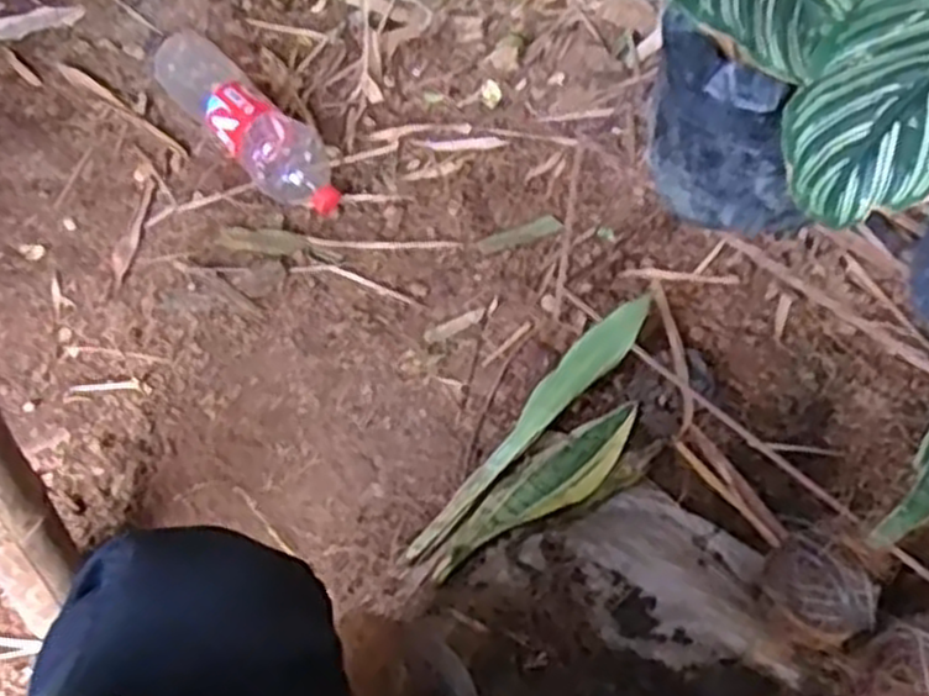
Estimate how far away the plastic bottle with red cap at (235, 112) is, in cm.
119.2
